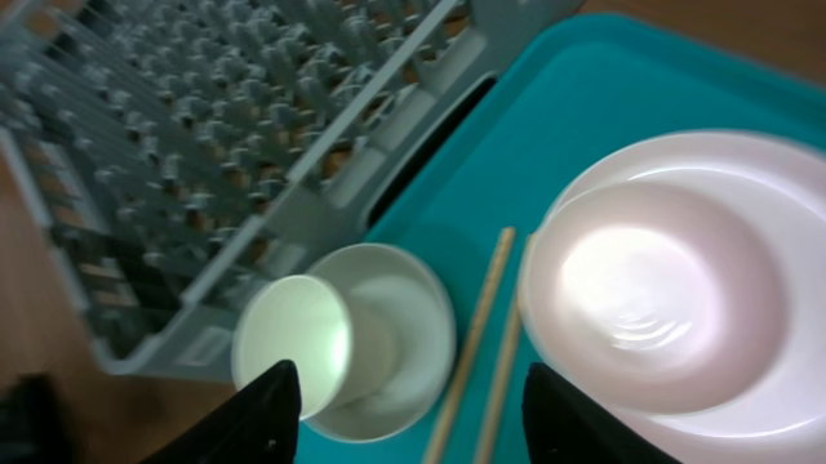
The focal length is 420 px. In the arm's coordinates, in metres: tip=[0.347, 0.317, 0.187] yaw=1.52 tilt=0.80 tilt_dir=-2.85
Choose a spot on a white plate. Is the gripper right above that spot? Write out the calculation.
White plate: at (380, 276)
Spot straight below the gripper: (508, 373)
Offset right in the image ≈ -0.086 m
Offset up in the image ≈ 0.067 m
Image right, in the arm's axes = (cos(yaw), sin(yaw)) = (cos(1.52), sin(1.52)) = (0.051, 0.999)
Image up, in the arm's axes = (-sin(yaw), cos(yaw)) = (-0.999, 0.051)
Move = offset right × image right + offset up × image up = -0.086 × (0.051, 0.999) + 0.067 × (-0.999, 0.051) = (-0.071, -0.082) m
New position = tip + move = (0.347, 0.317) + (-0.071, -0.082) = (0.276, 0.235) m
Length of the move = √((-0.071)² + (-0.082)²) = 0.108 m
Lined up (within 0.02 m)? 0.108 ≥ 0.02, so no
